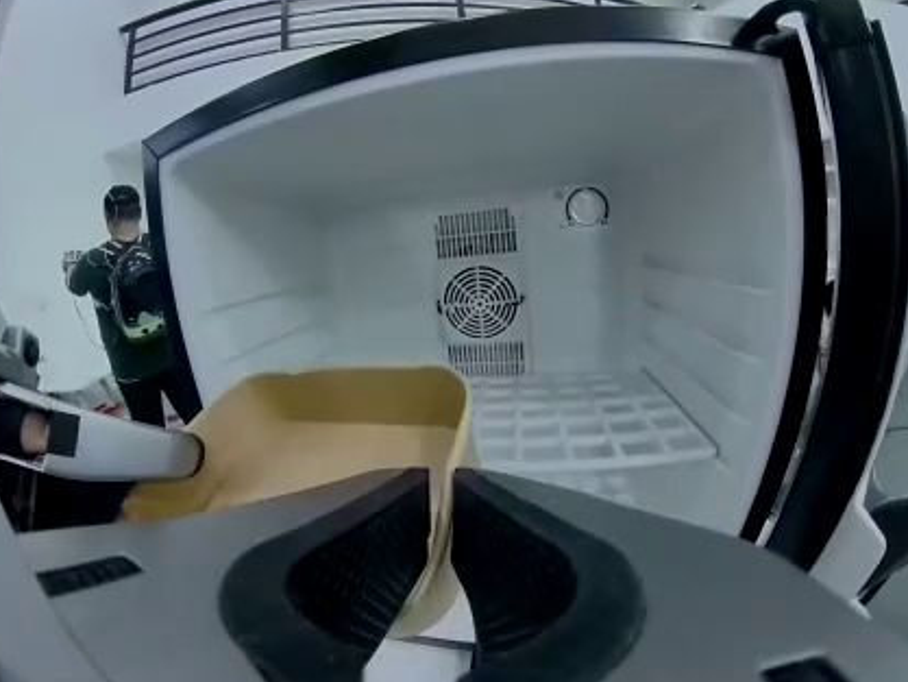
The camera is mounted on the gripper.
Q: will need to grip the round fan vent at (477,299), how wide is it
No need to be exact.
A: About 81 millimetres.
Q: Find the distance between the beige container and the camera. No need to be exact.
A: About 183 millimetres.
